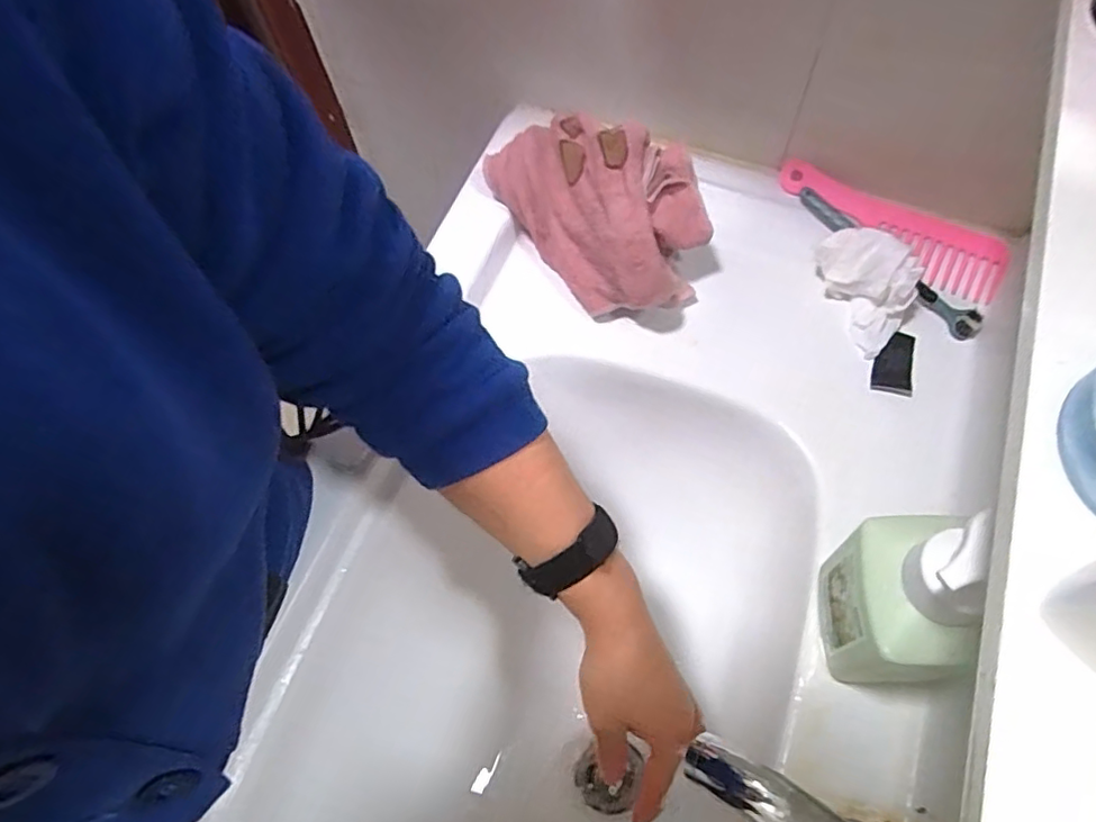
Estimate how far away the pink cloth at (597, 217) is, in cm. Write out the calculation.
Opposite edges: (491, 194), (702, 195)
Real size ≈ 17.4 cm
Size in pixels = √((702 − 491)² + (195 − 194)²) = 211 px
Focal length ≈ 640 px
Depth = focal length × real size ÷ size in pixels = 640 × 17.4 ÷ 211 = 52.8 cm
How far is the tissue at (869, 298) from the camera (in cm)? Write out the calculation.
Opposite edges: (824, 238), (885, 345)
Real size ≈ 10.3 cm
Size in pixels = √((885 − 824)² + (345 − 238)²) = 123 px
Depth = focal length × real size ÷ size in pixels = 640 × 10.3 ÷ 123 = 53.6 cm
